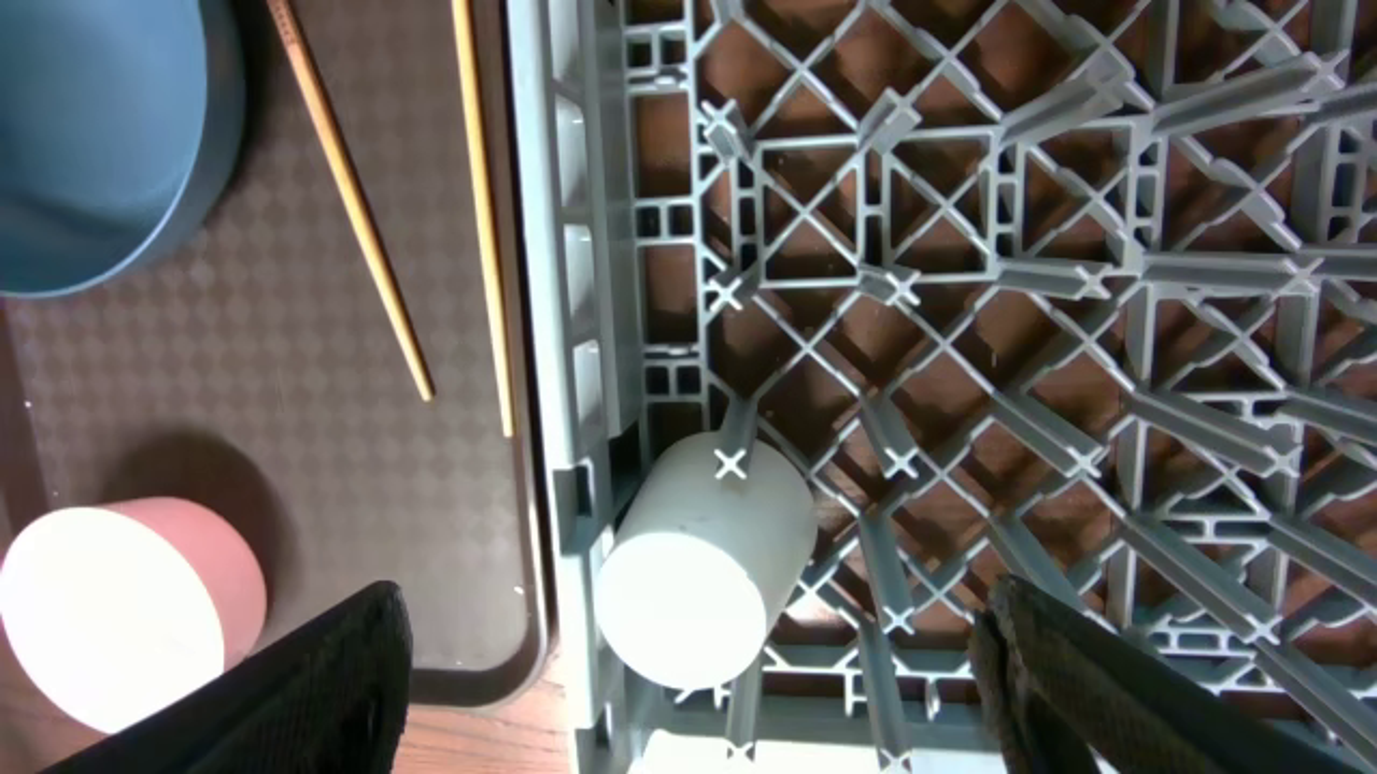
Looking at this picture, how long is the cup in cm? Round it. Write numbers in words.
Ten centimetres
Width across the cup, please. (Unit: cm) Round it. Write numbers in words.
Six centimetres
Where along the depth axis is the chopsticks, counting from the camera in cm? Round it. Write numbers in words.
Thirty-two centimetres
So which is further, the rack lattice or the cup?
The rack lattice
